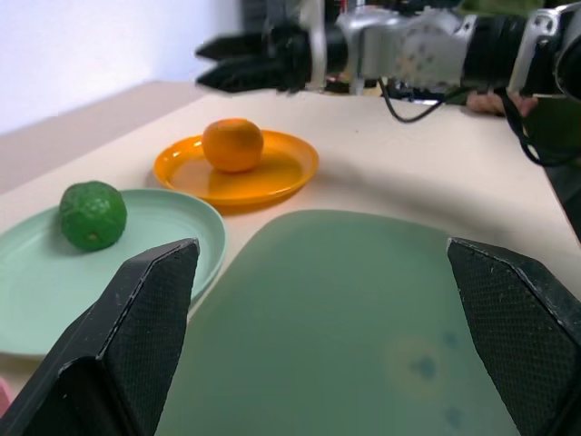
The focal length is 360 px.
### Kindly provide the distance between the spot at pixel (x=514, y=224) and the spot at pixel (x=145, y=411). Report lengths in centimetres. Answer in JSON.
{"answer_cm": 37.3}

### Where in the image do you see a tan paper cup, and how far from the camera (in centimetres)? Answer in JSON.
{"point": null, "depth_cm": null}

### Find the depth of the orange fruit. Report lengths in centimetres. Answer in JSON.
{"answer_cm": 40.7}

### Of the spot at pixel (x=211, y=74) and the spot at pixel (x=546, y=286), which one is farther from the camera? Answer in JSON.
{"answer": "spot at pixel (x=211, y=74)"}

